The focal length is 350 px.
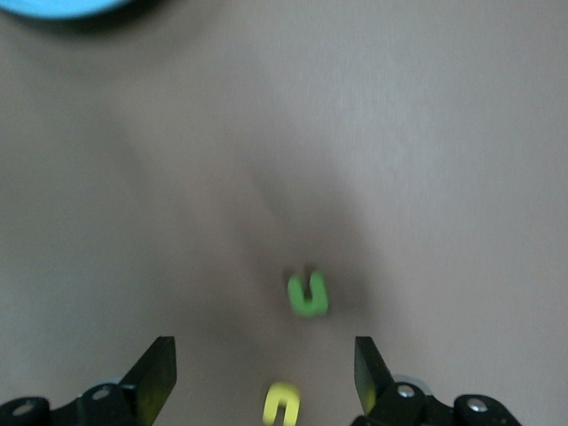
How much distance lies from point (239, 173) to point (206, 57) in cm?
7.5

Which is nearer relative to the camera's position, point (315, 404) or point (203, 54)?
point (203, 54)

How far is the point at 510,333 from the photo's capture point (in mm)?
213

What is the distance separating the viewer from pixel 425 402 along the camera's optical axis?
0.103 metres

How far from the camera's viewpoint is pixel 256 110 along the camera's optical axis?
0.703 feet

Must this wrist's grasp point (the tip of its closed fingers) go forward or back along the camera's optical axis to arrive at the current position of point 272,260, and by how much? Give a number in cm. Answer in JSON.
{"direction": "forward", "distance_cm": 6.2}

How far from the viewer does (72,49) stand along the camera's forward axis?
0.732 feet

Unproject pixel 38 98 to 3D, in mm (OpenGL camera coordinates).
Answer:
(-169, 80, -232)

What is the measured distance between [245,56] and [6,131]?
0.580 ft

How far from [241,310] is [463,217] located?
6.05 inches

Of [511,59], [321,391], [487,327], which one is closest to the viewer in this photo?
[511,59]

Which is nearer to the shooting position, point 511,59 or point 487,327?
point 511,59

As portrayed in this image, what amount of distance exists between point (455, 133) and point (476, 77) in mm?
33

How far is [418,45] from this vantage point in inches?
7.76

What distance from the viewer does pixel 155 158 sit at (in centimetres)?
22.7

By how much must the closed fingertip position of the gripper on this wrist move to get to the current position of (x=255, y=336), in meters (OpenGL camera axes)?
(-0.011, -0.020, -0.071)

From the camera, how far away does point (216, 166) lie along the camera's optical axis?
222 mm

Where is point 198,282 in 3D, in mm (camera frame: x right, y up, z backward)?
(-61, -45, -235)

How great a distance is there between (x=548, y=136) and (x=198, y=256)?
22.5cm

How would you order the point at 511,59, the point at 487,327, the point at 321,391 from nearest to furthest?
the point at 511,59
the point at 487,327
the point at 321,391

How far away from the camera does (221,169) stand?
22.2cm

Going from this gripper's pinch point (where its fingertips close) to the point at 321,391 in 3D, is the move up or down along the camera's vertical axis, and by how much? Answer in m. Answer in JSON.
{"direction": "down", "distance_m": 0.058}

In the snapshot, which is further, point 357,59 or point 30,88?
point 30,88

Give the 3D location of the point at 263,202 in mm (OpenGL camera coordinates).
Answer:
(-15, 9, -222)

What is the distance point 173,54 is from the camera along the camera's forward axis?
0.216 meters

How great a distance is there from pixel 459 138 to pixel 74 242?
0.867ft

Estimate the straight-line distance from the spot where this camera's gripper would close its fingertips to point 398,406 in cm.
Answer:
7.8
